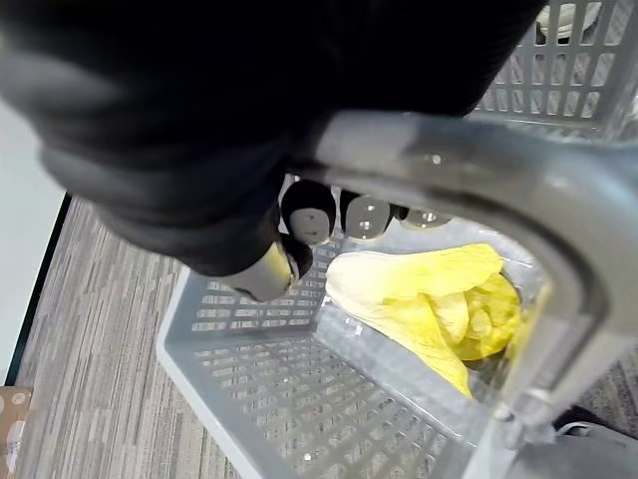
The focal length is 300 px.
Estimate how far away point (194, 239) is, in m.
0.069
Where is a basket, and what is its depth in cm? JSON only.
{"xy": [302, 393], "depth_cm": 27.5}
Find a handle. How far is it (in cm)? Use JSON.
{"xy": [563, 199], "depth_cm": 4.2}
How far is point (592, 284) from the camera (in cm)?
4.9
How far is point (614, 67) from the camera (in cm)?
17.8
